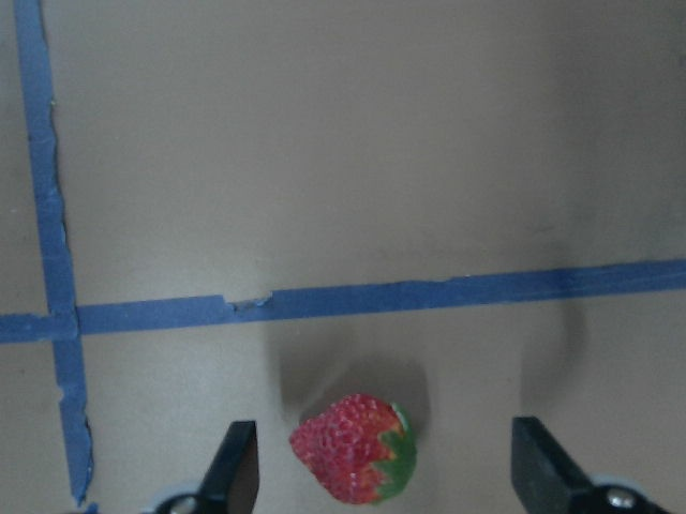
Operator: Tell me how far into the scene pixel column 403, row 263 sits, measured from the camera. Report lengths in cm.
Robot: Maybe 16.3 centimeters.
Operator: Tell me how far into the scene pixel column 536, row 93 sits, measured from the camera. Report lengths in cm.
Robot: Maybe 15.9 centimeters.
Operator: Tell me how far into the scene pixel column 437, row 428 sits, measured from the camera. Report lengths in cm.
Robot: Maybe 16.7 centimeters.
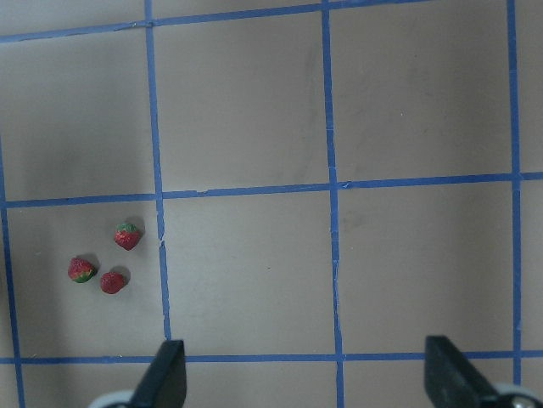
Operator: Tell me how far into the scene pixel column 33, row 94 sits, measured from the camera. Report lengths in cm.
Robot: Maybe 56.0 centimeters.
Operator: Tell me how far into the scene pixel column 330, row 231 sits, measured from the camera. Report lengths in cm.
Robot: Maybe 53.2 centimeters.
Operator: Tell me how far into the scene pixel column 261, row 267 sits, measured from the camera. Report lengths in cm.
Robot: Maybe 54.3 centimeters.
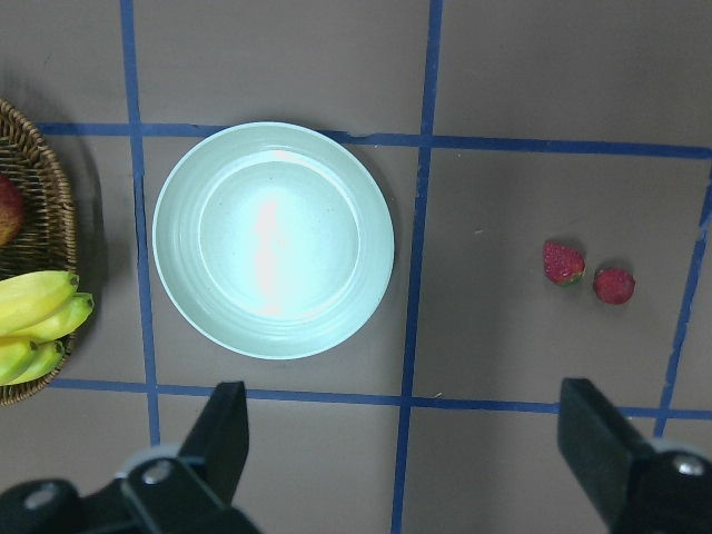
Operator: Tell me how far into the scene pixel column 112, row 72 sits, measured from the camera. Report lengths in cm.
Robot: Maybe 41.2 centimeters.
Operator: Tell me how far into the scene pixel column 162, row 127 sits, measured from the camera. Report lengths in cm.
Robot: Maybe 42.2 centimeters.
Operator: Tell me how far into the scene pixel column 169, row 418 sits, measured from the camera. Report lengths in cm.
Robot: Maybe 49.1 centimeters.
